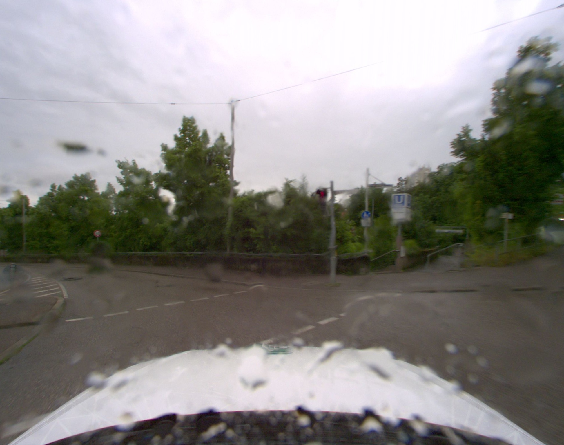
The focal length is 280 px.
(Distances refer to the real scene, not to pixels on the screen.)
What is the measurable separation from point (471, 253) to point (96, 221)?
3237cm

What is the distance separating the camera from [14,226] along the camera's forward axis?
37.0 metres

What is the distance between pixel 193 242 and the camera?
18.2 metres

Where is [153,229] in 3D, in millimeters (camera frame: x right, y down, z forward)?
(-11217, 639, 23539)

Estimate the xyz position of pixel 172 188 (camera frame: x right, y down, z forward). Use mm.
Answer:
(-6934, -2080, 17322)

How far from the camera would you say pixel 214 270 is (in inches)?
566

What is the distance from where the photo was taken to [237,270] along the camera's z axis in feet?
46.1

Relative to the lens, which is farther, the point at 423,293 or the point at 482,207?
the point at 482,207

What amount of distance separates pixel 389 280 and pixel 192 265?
38.9 ft

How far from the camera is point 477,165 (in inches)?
605

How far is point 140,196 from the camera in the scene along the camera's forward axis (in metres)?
23.8

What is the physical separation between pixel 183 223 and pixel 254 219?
824cm

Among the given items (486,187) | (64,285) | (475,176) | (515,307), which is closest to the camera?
(515,307)

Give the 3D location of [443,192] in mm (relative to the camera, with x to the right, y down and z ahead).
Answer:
(31646, -5657, 58549)

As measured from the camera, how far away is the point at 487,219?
14.7 metres

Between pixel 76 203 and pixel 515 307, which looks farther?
pixel 76 203

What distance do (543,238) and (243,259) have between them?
14.6 m

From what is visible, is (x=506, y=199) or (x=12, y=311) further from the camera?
(x=506, y=199)

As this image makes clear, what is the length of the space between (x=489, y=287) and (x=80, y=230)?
3728 cm

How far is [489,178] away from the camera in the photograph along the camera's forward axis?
14.7 m

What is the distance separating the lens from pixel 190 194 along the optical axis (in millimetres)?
16977

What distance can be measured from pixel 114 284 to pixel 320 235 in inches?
369

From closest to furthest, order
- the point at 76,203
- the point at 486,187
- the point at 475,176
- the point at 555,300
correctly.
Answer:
1. the point at 555,300
2. the point at 486,187
3. the point at 475,176
4. the point at 76,203
